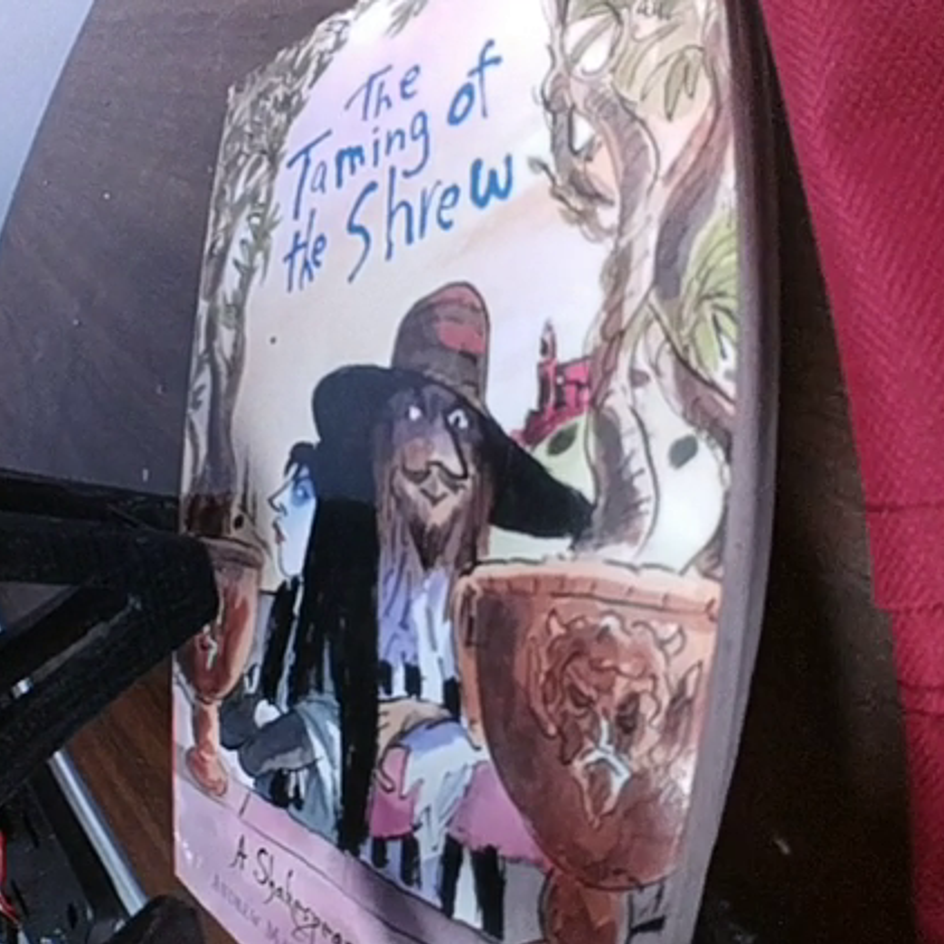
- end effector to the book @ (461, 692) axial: 2 cm.
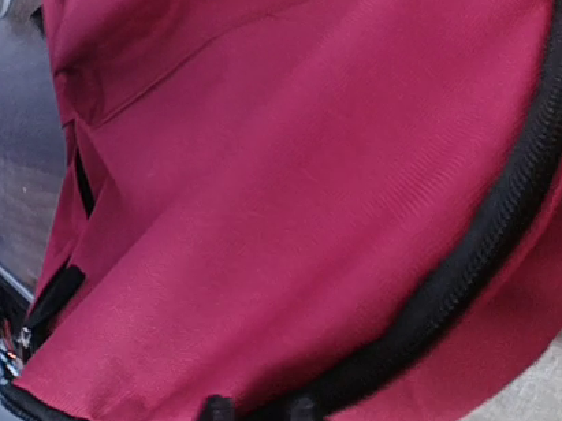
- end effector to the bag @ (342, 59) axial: 7 cm.
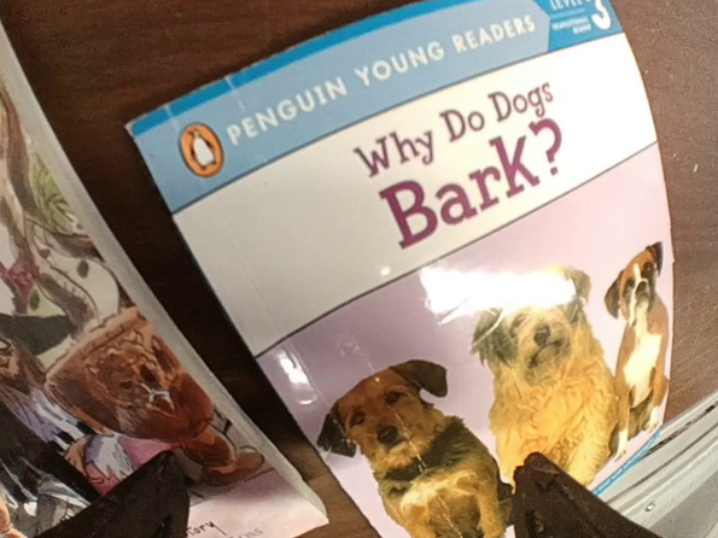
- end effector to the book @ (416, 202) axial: 4 cm.
